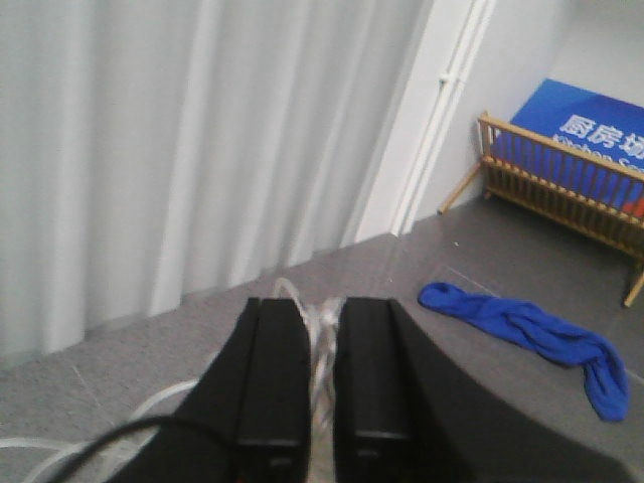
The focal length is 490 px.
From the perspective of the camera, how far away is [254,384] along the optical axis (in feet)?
0.274

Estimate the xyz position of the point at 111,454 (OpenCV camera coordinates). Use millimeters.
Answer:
(-202, 224, 474)

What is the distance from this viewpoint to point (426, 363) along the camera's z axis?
3.32 inches

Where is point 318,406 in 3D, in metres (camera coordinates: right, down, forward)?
(-0.001, 0.039, 0.104)

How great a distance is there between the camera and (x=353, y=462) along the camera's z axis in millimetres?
78

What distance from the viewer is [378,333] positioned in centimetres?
10.2

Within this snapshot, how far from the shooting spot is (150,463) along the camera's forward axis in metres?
0.063

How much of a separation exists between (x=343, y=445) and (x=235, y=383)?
20mm

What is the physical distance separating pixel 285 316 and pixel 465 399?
0.044 m

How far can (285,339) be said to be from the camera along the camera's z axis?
0.097 meters

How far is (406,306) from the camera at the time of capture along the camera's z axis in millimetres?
968

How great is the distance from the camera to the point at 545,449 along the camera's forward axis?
63 mm

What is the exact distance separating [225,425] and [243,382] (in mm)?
11

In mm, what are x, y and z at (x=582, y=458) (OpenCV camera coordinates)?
(32, 30, 62)

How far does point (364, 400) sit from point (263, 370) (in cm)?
1.8

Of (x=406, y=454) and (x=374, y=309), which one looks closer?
(x=406, y=454)

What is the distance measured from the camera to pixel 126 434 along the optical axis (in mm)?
114
